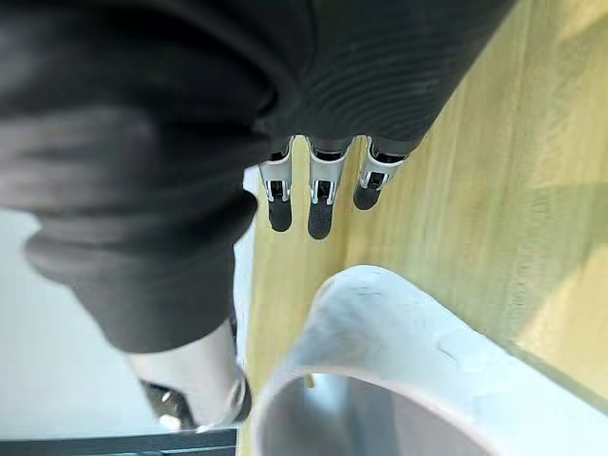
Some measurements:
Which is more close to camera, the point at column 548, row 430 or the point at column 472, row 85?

the point at column 548, row 430

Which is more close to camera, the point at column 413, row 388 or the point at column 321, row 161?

the point at column 413, row 388

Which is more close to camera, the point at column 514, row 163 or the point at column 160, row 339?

the point at column 160, row 339

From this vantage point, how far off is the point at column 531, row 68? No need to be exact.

about 92 mm

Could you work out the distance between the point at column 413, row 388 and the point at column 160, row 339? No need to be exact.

about 83 mm

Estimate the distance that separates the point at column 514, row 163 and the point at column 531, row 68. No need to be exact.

about 31 mm

